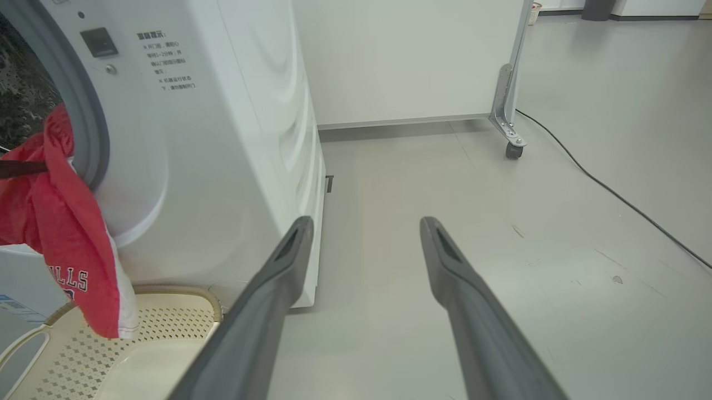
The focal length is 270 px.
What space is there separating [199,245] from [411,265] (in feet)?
1.350

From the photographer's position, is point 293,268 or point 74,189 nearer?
point 293,268

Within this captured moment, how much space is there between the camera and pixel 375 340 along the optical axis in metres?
0.485

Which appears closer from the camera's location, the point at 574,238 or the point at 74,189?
the point at 74,189

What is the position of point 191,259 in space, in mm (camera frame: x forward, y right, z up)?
(386, -233, -54)

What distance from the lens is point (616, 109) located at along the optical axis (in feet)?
3.355

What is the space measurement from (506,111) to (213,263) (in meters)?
0.977

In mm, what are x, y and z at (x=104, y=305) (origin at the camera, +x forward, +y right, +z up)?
(331, -314, -106)

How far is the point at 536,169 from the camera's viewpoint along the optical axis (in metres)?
0.800

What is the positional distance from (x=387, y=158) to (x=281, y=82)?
1.775 ft

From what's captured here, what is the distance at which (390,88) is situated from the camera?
2.814 ft

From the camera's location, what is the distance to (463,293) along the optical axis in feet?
0.248

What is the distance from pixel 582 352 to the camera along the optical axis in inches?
16.91

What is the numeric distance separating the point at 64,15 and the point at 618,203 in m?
1.022

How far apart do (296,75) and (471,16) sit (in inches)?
21.33

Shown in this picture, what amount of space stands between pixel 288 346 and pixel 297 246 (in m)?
0.469

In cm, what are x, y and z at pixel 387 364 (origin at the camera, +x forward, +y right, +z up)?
(45.3, 5.5, -24.1)

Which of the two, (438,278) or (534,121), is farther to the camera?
(534,121)

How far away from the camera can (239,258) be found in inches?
15.46

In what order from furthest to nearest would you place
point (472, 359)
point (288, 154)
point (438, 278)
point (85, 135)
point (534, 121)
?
point (534, 121) > point (288, 154) > point (85, 135) > point (438, 278) > point (472, 359)

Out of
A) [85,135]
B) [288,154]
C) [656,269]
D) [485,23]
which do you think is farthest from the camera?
[485,23]

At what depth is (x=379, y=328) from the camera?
0.501 meters

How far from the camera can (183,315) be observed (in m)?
0.453
